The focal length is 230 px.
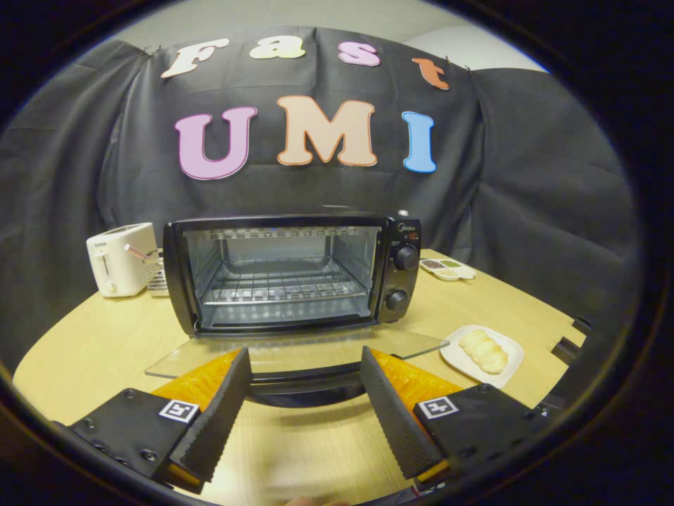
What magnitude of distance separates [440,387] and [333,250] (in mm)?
421

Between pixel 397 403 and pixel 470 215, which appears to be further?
pixel 470 215

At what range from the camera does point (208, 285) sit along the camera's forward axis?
0.992ft

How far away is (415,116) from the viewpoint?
73.3 cm

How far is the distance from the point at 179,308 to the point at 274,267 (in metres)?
0.241

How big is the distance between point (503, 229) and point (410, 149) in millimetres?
586

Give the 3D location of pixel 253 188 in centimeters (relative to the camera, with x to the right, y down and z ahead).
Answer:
(-26.6, -24.3, 68.6)

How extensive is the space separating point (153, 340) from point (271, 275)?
0.266 metres

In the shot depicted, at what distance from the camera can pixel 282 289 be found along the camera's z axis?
1.261ft

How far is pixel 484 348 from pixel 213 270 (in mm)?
457

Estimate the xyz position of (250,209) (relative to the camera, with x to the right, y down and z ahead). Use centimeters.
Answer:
(-27.9, -16.9, 70.7)

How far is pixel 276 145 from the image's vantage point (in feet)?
2.155

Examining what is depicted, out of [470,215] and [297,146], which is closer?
[297,146]

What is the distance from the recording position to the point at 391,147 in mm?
755

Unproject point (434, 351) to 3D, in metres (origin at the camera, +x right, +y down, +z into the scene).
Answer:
(0.155, 0.170, 0.302)

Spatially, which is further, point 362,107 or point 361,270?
point 362,107

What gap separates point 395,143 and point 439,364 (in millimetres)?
814

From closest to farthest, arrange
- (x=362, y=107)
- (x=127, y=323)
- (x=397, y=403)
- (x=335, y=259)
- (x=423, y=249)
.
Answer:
(x=397, y=403) → (x=127, y=323) → (x=335, y=259) → (x=362, y=107) → (x=423, y=249)

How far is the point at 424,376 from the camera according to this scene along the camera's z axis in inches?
3.86

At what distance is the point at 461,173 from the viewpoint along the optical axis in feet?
2.890

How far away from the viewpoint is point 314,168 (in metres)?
0.715

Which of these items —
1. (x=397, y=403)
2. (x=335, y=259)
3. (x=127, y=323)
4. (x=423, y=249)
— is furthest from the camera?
(x=423, y=249)

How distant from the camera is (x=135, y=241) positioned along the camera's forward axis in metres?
0.364
